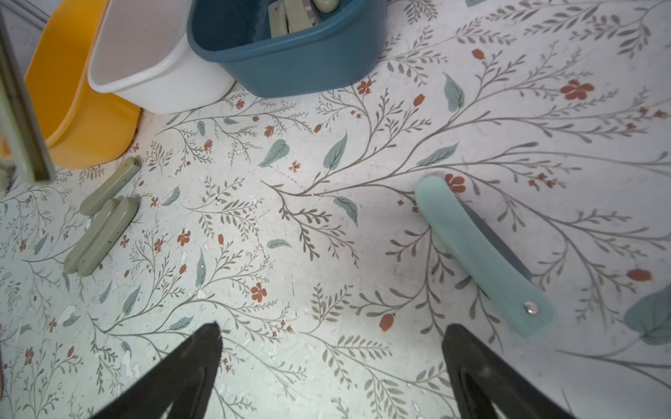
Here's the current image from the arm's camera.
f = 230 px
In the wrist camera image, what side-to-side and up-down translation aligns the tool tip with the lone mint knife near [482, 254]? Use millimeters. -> right: 87, up: 2
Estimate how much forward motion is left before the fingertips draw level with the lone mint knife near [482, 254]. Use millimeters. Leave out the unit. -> 49
